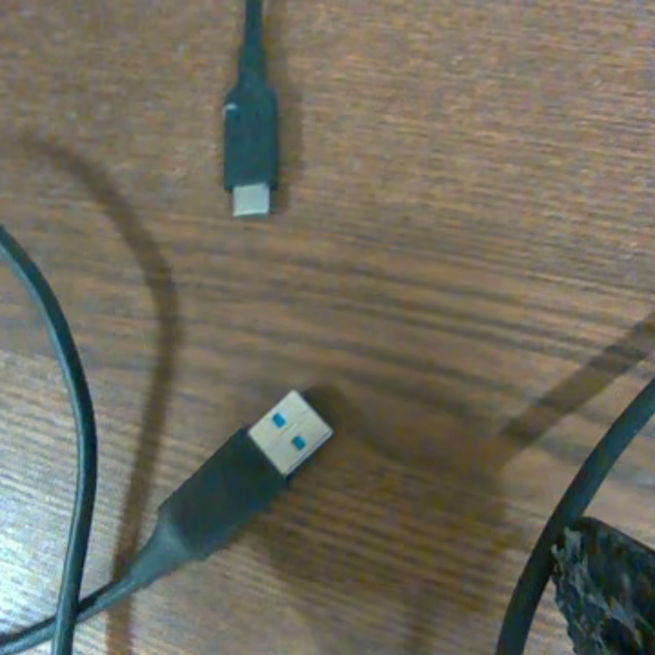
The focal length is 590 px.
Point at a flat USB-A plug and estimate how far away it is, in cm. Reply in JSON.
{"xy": [282, 433], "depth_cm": 12.6}
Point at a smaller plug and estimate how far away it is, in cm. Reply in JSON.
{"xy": [251, 162], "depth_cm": 14.0}
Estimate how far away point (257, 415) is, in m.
0.13
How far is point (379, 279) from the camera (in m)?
0.13
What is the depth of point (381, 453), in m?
0.12
